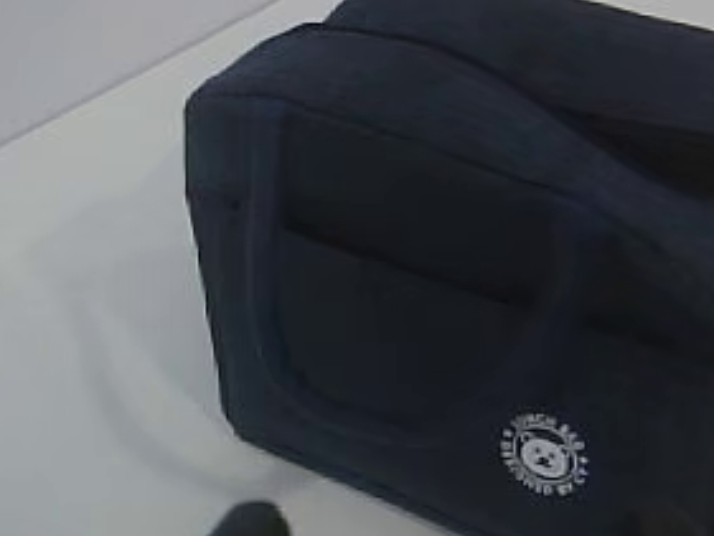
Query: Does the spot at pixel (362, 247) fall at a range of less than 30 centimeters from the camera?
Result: no
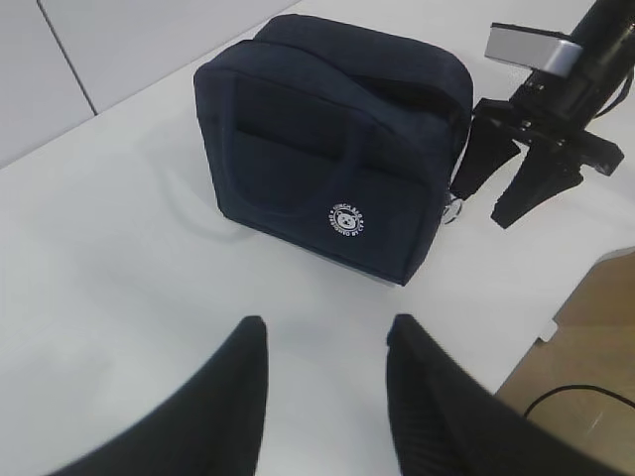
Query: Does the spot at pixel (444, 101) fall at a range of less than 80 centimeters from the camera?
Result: yes
